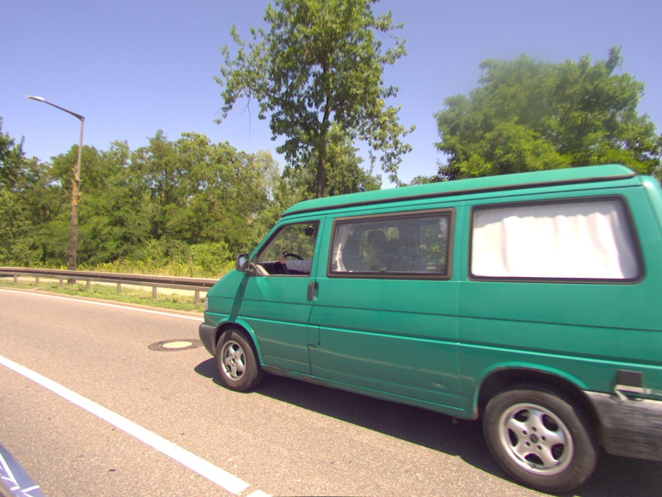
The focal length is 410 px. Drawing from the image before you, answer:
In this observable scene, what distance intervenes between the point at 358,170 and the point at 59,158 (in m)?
28.7

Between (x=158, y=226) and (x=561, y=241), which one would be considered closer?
(x=561, y=241)

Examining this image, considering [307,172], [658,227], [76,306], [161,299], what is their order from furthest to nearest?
[307,172]
[161,299]
[76,306]
[658,227]

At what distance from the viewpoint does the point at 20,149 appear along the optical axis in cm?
2332

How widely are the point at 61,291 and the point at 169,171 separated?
20.8m

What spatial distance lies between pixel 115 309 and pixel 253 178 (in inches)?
907

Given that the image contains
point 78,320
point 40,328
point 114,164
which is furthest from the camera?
point 114,164

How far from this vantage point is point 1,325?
8306mm

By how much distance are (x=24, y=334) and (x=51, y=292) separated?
7.78 metres

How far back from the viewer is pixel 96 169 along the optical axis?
36195mm

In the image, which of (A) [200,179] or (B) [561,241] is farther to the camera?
(A) [200,179]

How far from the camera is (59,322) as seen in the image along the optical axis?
871 centimetres

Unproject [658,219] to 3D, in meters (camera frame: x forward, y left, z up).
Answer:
(2.30, -1.80, 0.15)

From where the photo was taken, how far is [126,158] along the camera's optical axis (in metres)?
36.7

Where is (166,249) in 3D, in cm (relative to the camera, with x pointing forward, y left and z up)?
(3051, 1227, -3)

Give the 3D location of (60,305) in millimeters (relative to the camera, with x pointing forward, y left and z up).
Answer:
(11501, 7626, -1553)

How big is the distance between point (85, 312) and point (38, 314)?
3.27 ft

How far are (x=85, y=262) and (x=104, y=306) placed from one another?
79.8 ft

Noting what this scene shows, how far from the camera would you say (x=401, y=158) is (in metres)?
8.60

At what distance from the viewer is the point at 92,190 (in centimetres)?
3615

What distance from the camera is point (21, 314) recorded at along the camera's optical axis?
9786 mm

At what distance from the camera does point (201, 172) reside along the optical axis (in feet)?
101

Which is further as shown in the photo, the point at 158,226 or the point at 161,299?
the point at 158,226
